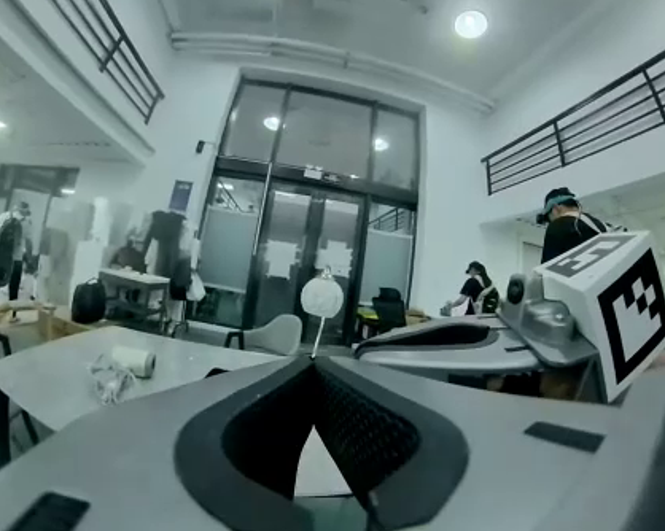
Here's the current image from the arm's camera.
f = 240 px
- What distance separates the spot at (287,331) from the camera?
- 1.57 m
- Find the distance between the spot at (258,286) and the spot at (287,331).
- 2.13 m
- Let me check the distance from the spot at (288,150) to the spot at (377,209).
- 1.79 m
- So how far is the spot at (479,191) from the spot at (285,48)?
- 4.27 m
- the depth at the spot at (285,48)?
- 3.07 m
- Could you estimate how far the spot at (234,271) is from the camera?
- 3.47 m
